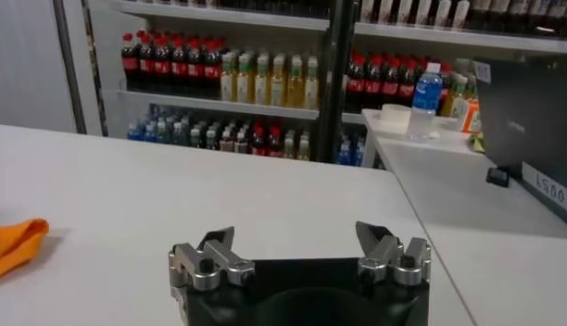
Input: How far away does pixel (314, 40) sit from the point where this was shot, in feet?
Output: 5.0ft.
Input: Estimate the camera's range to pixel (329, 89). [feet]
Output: 3.9ft.
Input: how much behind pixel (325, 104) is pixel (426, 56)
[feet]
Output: 0.6ft.
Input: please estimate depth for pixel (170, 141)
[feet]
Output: 4.7ft.
